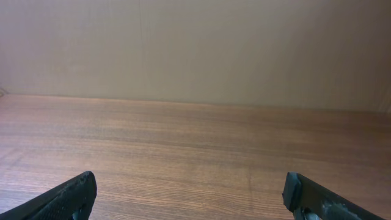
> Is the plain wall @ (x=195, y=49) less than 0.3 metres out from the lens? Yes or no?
No.
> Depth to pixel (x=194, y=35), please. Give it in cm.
54.6 centimetres.
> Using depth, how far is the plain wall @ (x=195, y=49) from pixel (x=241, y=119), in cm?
23.4 centimetres.
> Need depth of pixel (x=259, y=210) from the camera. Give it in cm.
28.6 centimetres.
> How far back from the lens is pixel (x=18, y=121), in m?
0.522 metres.
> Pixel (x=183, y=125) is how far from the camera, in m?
0.506 metres.
